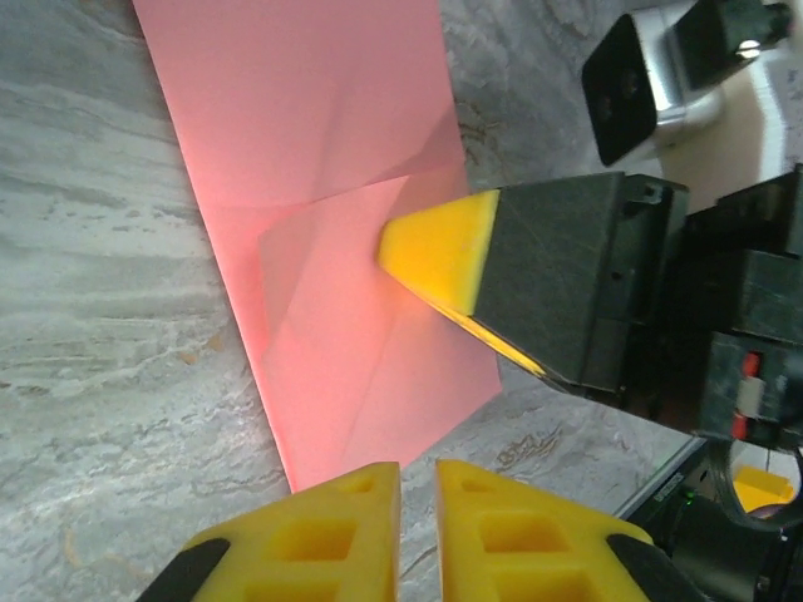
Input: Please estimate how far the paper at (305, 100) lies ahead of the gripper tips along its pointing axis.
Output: 3.0 inches
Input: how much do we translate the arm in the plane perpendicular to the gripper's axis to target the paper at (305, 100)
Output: 1.2 inches left / 2.5 inches up
